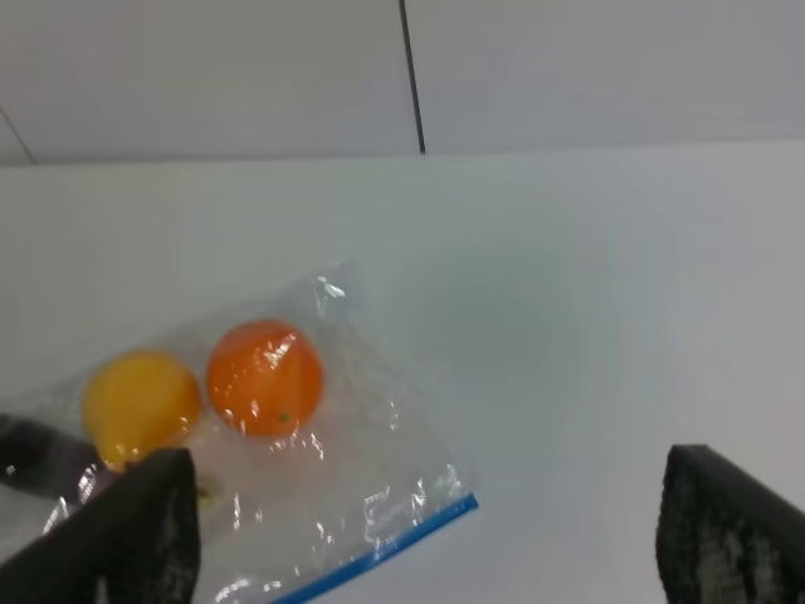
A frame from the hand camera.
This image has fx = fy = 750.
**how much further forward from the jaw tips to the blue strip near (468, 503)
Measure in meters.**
Around 0.27 meters

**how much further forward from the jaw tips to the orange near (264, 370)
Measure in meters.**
Around 0.33 meters

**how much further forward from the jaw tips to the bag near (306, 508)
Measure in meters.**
Around 0.28 meters

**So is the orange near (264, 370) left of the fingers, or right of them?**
Left

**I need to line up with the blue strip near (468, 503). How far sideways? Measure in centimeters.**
4 centimeters to the right

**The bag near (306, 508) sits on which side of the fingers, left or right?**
Left

